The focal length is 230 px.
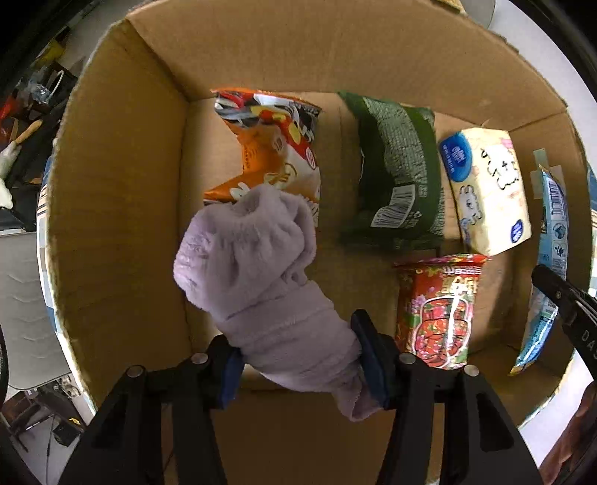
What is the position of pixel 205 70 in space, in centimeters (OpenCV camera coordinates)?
(-6.1, -11.7, 10.3)

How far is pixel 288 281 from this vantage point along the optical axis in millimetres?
84

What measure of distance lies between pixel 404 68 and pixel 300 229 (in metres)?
0.14

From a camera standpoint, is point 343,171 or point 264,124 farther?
point 343,171

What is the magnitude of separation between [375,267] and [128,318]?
156 mm

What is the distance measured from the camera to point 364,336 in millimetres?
92

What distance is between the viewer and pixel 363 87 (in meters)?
0.13

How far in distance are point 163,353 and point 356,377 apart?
11.1 centimetres

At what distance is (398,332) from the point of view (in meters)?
0.15

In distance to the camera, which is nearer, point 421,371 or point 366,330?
point 421,371

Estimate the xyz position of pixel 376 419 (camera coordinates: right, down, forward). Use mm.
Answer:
(51, 113, 119)

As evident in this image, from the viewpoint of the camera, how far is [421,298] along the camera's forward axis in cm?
13.6

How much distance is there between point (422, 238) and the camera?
134 millimetres

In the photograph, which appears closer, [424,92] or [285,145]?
[285,145]

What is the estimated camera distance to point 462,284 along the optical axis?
129 millimetres

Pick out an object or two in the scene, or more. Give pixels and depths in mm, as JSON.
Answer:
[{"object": "fluffy lilac sock", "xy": [257, 268], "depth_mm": 77}, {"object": "cardboard box", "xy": [123, 209], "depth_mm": 86}, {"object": "cream tissue pack", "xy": [488, 190], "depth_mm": 111}, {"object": "green packet", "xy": [399, 168], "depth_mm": 109}, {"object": "orange snack bag", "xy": [272, 145], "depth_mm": 94}, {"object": "red noodle cup", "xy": [440, 309], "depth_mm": 135}]

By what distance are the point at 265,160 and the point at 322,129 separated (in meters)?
0.07

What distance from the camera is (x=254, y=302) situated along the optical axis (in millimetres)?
82
